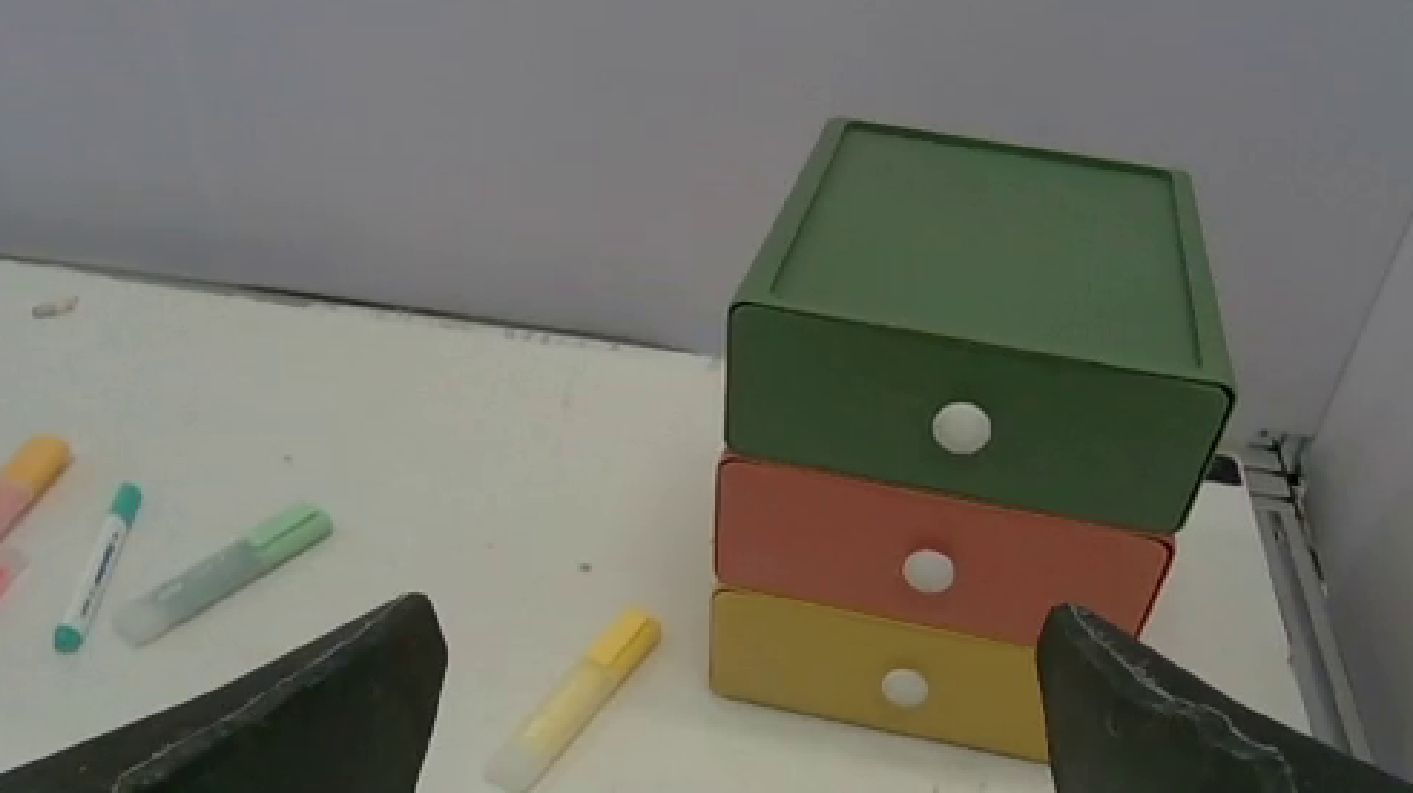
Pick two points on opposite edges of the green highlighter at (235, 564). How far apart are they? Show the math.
Real span ≈ 11.5 cm
Endpoints: (121, 633), (323, 513)
Apparent span = √((323 - 121)² + (633 - 513)²) = 235 px
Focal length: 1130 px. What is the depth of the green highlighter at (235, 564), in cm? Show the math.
Depth = focal length × real span / apparent span = 1130 × 11.5 / 235 = 55.3 cm
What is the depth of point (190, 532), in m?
0.618
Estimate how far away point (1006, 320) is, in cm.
42.3
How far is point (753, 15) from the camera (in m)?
0.688
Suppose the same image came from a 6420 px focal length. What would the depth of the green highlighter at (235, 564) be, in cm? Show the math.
Depth = focal length × real span / apparent span = 6420 × 11.5 / 235 = 314.2 cm
